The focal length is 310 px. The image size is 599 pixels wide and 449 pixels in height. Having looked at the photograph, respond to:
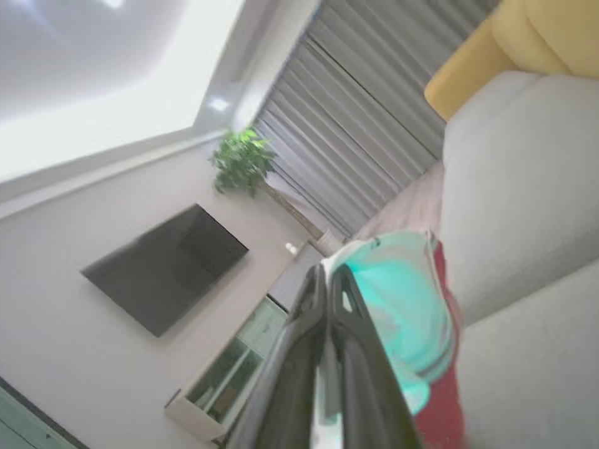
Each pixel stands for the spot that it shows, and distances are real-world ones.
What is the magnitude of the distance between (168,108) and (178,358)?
87.33 inches

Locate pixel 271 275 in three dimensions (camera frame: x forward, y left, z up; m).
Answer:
(3.152, 0.288, -0.523)

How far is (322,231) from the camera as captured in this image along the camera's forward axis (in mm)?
3960

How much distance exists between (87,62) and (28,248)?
129.8 cm

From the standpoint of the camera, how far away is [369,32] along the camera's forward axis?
3199 millimetres

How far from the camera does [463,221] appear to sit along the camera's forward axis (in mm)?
765

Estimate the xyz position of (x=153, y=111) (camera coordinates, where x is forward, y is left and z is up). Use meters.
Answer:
(2.915, 1.286, 1.000)

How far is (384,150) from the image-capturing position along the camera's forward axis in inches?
143.31

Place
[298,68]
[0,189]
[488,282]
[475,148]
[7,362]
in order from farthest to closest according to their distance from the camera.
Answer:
[298,68], [0,189], [7,362], [475,148], [488,282]

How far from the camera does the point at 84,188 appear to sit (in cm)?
261.7

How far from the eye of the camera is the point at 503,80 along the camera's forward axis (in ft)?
5.73

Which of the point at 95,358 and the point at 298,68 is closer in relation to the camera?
the point at 95,358

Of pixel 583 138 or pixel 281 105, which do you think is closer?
pixel 583 138

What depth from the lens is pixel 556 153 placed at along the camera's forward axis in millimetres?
607

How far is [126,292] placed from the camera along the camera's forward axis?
227.7 centimetres

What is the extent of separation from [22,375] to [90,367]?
0.33m

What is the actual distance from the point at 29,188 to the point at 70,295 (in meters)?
0.86

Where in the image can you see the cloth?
(407, 299)
